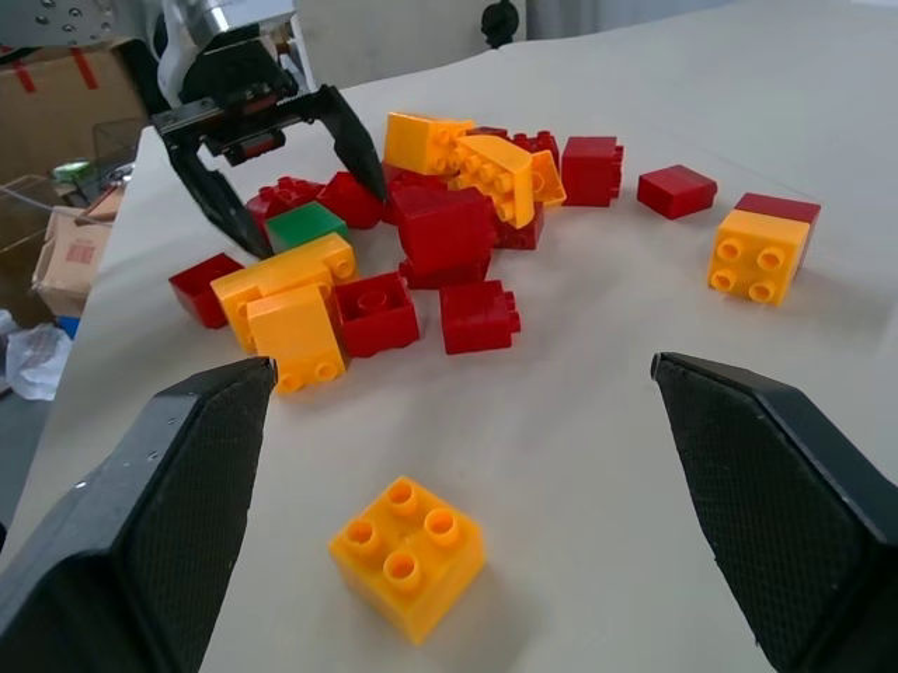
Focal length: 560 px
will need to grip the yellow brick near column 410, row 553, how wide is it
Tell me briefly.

I'd say 3.4cm.

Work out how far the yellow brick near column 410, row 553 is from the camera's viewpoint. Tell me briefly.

Estimated at 14.0cm.

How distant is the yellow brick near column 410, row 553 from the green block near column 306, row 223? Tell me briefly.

My estimate is 18.6cm.

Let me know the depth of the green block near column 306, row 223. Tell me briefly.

The camera is 27.7cm from the green block near column 306, row 223.

